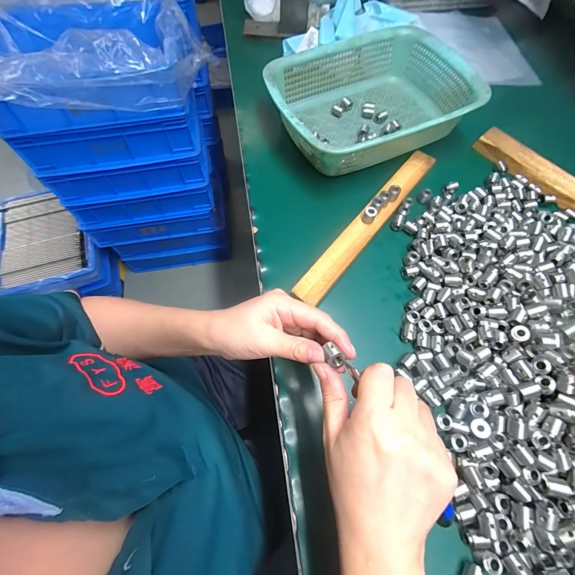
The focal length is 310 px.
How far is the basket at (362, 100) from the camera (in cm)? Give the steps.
Endpoints: (286, 130), (469, 64)
Real size ≈ 30.9 cm
Apparent size = √((469 - 286)² + (130 - 64)²) = 195 px
Distance = focal length · real size / apparent size = 310 · 30.9 / 195 = 49.1 cm
